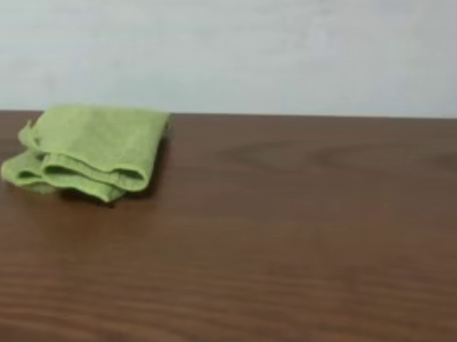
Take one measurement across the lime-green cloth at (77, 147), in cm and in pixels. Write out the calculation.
True size ≈ 12.8 cm
Endpoints: (19, 139), (153, 159)
Size in pixels = sqrt((153 - 19)^2 + (159 - 139)^2) = 135 px
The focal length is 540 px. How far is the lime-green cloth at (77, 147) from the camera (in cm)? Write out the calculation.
Depth = focal length * true size / size in pixels = 540 * 12.8 / 135 = 51.2 cm
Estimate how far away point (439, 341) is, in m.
0.32
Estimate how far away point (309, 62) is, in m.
0.61
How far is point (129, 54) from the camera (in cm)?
63.8
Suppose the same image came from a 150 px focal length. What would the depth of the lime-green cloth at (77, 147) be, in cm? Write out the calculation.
Depth = focal length * true size / size in pixels = 150 * 12.8 / 135 = 14.2 cm
